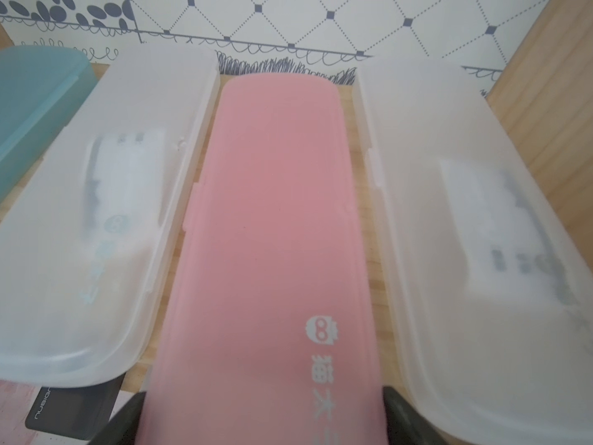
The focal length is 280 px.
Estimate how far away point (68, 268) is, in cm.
11.1
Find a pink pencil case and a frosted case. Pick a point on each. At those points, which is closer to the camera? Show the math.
Pink pencil case: at (262, 420), depth ~ 8.0 cm
Frosted case: at (49, 313), depth ~ 10.2 cm
Compare the depths: 8.0 < 10.2
Closer: pink pencil case
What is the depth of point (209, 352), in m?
0.091
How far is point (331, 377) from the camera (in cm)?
8.7
